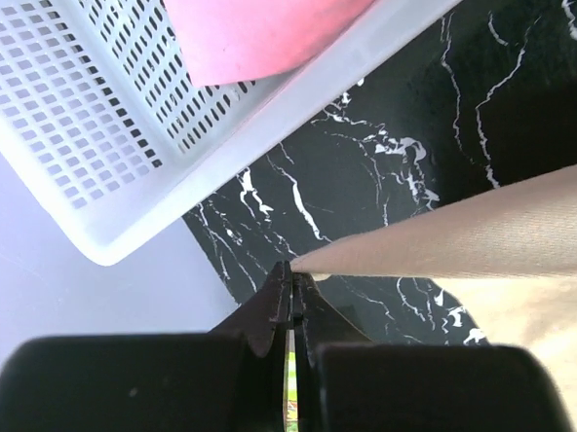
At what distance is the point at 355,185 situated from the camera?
25.8 cm

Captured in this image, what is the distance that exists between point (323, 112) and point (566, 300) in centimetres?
18.4

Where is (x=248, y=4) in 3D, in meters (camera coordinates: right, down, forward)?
(-0.021, -0.109, 0.197)

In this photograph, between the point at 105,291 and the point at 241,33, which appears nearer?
the point at 241,33

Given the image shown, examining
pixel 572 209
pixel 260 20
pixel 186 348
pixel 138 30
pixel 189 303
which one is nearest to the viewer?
pixel 186 348

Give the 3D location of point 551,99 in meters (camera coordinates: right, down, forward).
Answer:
(0.126, -0.056, 0.177)

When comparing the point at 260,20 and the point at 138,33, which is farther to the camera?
the point at 138,33

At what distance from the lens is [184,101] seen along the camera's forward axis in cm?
30.2

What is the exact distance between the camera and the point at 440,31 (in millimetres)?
190

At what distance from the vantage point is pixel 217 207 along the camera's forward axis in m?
0.348

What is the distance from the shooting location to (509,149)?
0.196 meters

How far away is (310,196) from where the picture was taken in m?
0.284

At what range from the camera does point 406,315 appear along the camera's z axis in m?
0.285

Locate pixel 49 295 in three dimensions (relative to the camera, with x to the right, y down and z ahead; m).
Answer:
(-0.204, 0.068, 0.325)

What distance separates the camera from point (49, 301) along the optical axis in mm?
324

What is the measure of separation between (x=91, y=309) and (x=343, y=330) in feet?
1.086

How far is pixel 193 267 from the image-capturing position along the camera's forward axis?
408 millimetres

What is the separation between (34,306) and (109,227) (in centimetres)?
10.2

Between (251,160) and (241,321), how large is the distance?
0.283 ft

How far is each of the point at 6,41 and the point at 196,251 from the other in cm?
23.2

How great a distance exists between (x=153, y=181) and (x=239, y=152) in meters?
0.191

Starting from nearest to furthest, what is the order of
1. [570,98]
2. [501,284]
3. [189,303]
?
[570,98], [501,284], [189,303]
